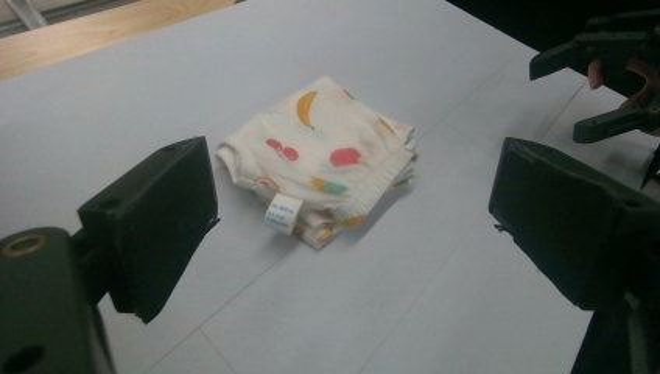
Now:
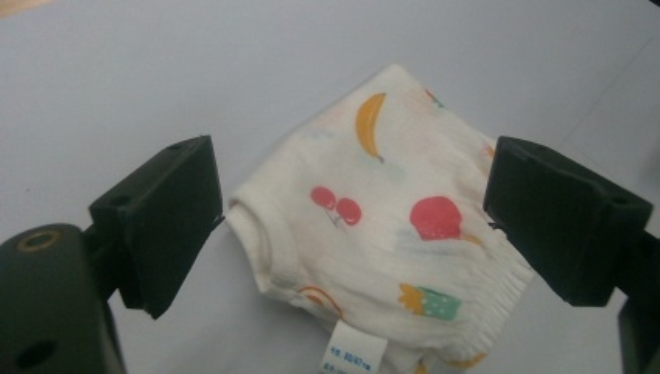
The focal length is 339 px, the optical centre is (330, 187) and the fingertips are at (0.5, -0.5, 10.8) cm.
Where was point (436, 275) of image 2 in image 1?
[337, 178]
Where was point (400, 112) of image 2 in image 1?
[326, 102]
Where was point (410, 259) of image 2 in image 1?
[324, 174]
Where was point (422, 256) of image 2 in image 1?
[332, 173]
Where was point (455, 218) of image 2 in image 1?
[356, 156]
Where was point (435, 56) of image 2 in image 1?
[355, 72]
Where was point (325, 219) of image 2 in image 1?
[274, 152]
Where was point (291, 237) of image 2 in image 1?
[252, 155]
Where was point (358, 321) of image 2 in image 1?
[288, 192]
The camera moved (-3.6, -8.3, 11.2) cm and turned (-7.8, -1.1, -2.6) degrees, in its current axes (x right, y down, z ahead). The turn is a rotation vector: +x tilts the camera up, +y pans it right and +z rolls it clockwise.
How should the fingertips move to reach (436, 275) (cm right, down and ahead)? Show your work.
Same point in image 1: (337, 178)
Lens distortion: small
Without the rotation = (337, 178) rotated by (7.8, 1.1, 2.6) degrees = (345, 132)
Shift in y = 132 − 275 = -143 px
Pixels from centre = 132 − 187 = -55 px
Depth = (focal length × move down − pixels from centre × move ahead) ÷ shift = (339 × (-8.3) − (-55) × 11.2) ÷ (-143) = (-2813.7 − (-616)) ÷ (-143) = -2197.7 ÷ (-143) = 15.4 cm
Right of the camera = (x − centre x) × depth ÷ focal length = (436 − 330) × 15.4 ÷ 339 = 4.8 cm
Down from the camera = (y − centre y) × depth ÷ focal length = (275 − 187) × 15.4 ÷ 339 = 4.0 cm
Offset = (right, down, depth) − fingertips = (4.8, 4.0, 15.4) − (0.5, -0.5, 10.8) = (4.3, 4.5, 4.6) cm
Between the fingers? no
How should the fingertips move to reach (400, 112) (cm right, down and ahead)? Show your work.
Same point in image 1: (326, 102)
Lens distortion: small
Without the rotation = (326, 102) rotated by (7.8, 1.1, 2.6) degrees = (338, 51)
Shift in x = 338 − 400 = -62 px
Pixels from centre = 338 − 330 = 8 px
Depth = (focal length × move right − pixels from centre × move ahead) ÷ shift = (339 × (-3.6) − 8 × 11.2) ÷ (-62) = (-1220.4 − 89.6) ÷ (-62) = -1310 ÷ (-62) = 21.1 cm
Right of the camera = (x − centre x) × depth ÷ focal length = (400 − 330) × 21.1 ÷ 339 = 4.4 cm
Down from the camera = (y − centre y) × depth ÷ focal length = (112 − 187) × 21.1 ÷ 339 = -4.7 cm
Offset = (right, down, depth) − fingertips = (4.4, -4.7, 21.1) − (0.5, -0.5, 10.8) = (3.9, -4.2, 10.3) cm
Between the fingers? no
